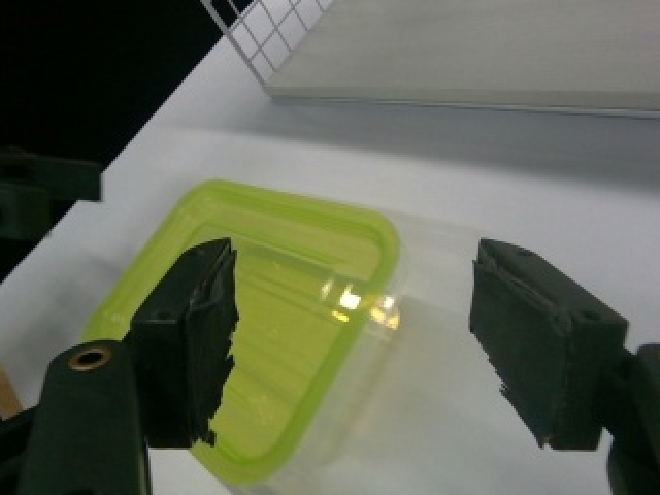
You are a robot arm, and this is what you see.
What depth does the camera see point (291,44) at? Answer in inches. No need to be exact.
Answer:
16 in
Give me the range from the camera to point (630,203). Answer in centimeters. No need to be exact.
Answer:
18 cm
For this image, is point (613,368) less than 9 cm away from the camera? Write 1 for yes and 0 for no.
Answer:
1
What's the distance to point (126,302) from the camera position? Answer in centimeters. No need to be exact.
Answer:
23 cm
